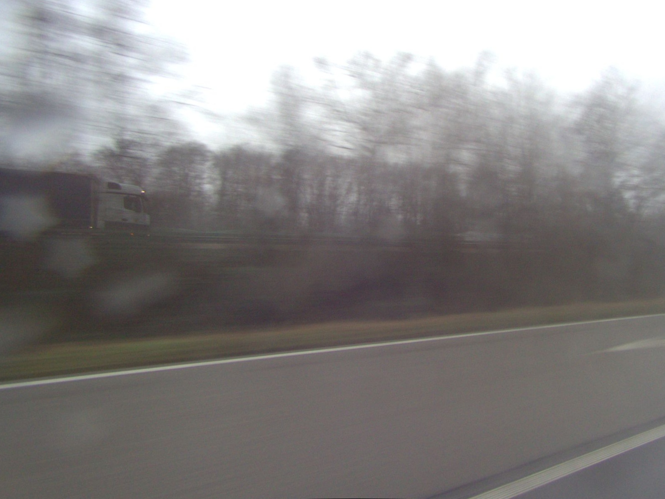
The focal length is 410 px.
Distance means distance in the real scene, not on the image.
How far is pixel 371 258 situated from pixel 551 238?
26.2 ft

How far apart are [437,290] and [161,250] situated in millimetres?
8307

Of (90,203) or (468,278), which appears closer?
(90,203)

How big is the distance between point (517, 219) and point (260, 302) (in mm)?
10533

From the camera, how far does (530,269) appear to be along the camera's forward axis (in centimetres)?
1593

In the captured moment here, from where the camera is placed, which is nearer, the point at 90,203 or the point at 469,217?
the point at 90,203

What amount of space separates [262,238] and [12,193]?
5698 mm

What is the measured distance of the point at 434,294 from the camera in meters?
13.1

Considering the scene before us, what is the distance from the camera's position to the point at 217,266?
33.4 feet

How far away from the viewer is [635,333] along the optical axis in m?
7.21

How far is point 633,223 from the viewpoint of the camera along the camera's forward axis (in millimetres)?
18803

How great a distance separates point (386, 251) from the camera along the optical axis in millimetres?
12223

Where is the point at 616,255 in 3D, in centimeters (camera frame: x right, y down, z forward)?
(1275, 28, 1758)

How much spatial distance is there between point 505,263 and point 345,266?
19.9 feet

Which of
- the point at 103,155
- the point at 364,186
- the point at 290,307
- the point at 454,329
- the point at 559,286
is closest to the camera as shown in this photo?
the point at 454,329

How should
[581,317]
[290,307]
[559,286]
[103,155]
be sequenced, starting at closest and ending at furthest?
[581,317], [103,155], [290,307], [559,286]

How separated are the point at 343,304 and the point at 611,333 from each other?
6.47m

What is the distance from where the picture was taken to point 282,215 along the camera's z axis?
11.5 m

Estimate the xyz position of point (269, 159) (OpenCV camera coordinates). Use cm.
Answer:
(-181, -249, 1198)

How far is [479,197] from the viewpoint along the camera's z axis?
49.3 ft

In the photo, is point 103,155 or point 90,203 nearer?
point 90,203

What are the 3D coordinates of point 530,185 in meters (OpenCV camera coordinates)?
(8.17, -2.55, 16.35)

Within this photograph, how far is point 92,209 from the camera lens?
987 centimetres
